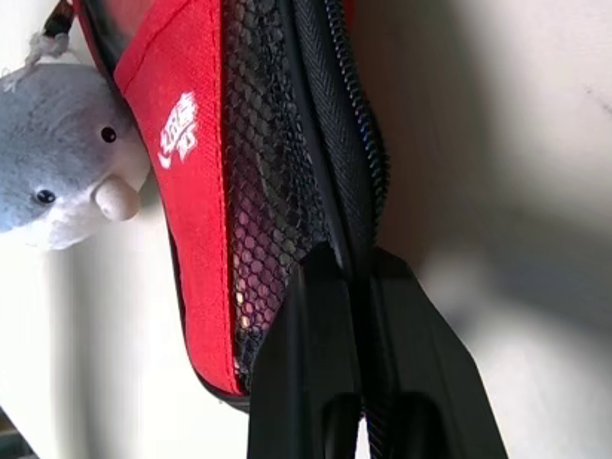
The grey plush toy at x=39, y=152 appears at a camera distance of 22 cm.
The estimated depth of the zipper at x=367, y=121 from the camera is 11 cm.
The point at x=366, y=134 appears at a camera distance of 11 cm.
